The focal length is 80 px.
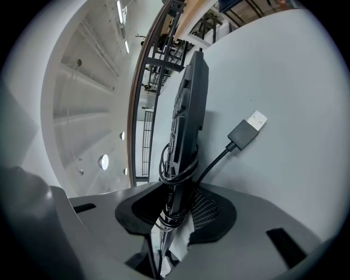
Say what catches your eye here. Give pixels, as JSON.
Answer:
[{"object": "keyboard", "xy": [188, 109]}, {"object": "USB plug", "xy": [249, 129]}]

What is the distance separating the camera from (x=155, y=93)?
5002 mm
